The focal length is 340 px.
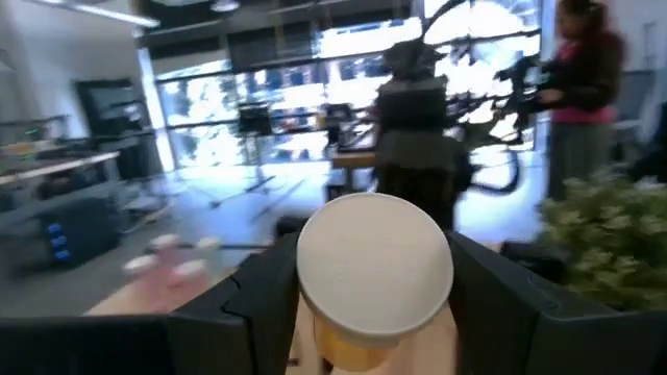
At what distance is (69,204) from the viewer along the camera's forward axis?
2942 millimetres

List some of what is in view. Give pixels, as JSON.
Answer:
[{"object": "person", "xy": [584, 94]}]

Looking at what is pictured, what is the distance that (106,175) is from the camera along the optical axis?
11.586 ft

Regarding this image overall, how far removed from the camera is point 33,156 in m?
2.987

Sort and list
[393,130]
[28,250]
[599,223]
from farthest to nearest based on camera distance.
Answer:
[28,250]
[599,223]
[393,130]

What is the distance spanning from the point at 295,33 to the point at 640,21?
356.9cm

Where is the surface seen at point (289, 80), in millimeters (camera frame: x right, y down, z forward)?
(-623, -1439, 4403)

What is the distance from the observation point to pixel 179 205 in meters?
4.190

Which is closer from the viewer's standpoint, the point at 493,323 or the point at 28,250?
the point at 493,323

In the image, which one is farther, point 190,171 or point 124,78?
point 190,171

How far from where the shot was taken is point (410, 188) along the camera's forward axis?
219 millimetres

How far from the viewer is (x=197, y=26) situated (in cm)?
440.5

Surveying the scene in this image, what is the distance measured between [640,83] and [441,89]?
3690mm

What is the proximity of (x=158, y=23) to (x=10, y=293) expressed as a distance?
355.4 centimetres

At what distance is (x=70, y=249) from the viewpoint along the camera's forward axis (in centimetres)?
285.7

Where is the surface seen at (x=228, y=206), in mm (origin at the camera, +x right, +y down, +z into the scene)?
(-1280, 189, 3991)

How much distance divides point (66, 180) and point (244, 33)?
2653 millimetres

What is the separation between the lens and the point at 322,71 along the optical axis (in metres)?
4.302
